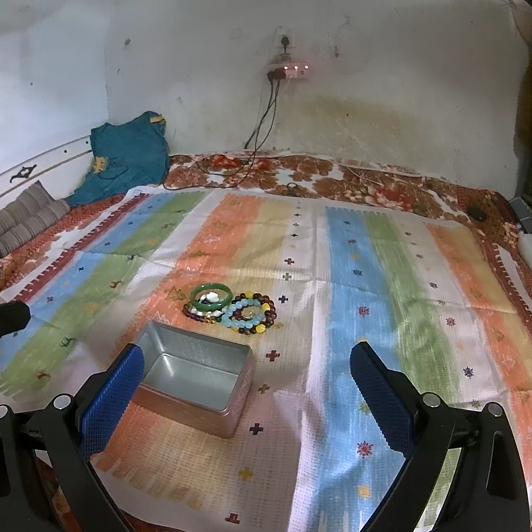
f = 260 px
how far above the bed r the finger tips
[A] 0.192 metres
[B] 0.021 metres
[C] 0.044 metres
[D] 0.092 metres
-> A
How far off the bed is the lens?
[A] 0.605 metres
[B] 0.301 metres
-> B
